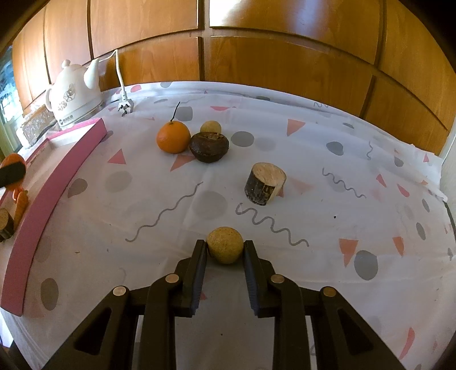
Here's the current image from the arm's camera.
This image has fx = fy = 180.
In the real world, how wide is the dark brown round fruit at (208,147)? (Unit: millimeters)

42mm

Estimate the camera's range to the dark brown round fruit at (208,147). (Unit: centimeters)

17.7cm

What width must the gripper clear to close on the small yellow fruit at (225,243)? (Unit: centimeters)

2.4cm

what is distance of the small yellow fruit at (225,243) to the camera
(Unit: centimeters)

10.9cm

